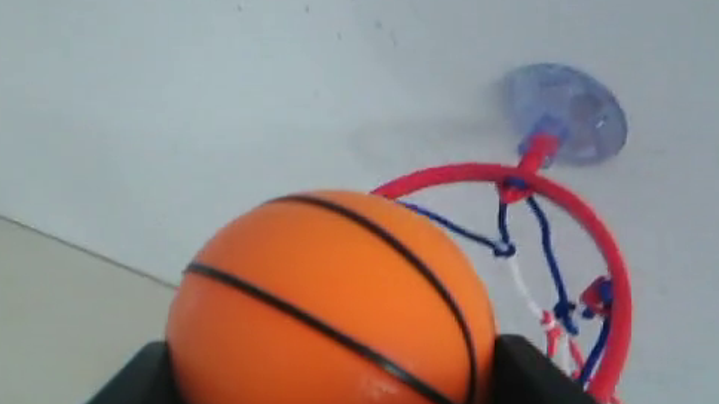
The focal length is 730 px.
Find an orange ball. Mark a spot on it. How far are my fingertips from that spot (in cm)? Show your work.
Where the fingertips would meet: at (328, 391), depth ~ 12.0 cm
Orange ball: at (332, 317), depth ~ 10.0 cm
Forward = object depth - fingertip depth = 10.0 - 12.0 = -2.0 cm
Right of the fingertips ~ 0.1 cm
Down from the fingertips ~ -1.6 cm
Total distance = sqrt(forward**2 + right**2 + down**2) = sqrt((-2.0)**2 + 0.1**2 + (-1.6)**2) = 2.6 cm
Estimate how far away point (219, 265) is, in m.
0.11
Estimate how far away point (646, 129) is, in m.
0.22
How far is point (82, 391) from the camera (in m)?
0.57
